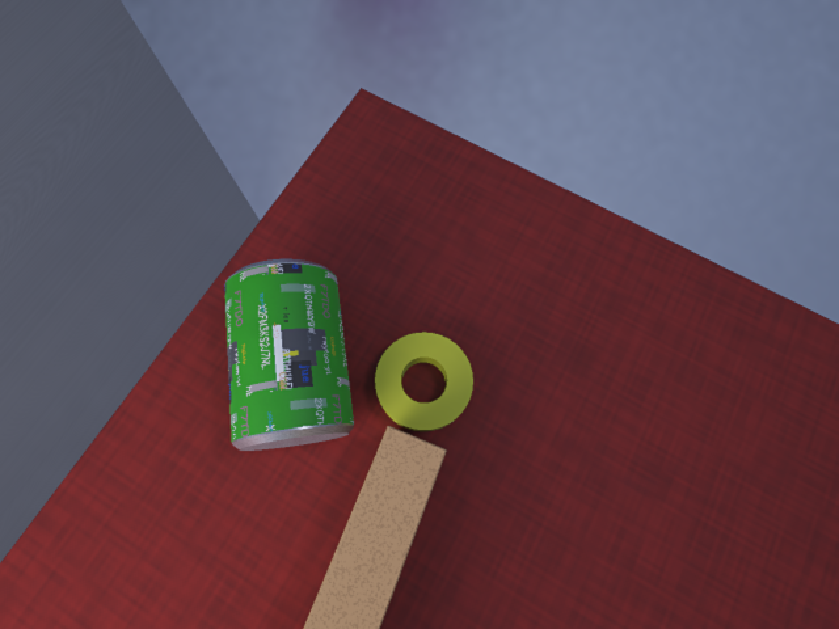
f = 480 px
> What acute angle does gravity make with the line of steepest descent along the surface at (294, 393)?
75 degrees
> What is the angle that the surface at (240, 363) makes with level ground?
37 degrees
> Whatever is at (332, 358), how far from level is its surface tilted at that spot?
58 degrees
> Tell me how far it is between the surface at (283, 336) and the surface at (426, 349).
102 millimeters
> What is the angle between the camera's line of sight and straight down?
17 degrees
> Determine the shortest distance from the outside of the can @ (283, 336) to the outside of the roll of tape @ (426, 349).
19 millimeters
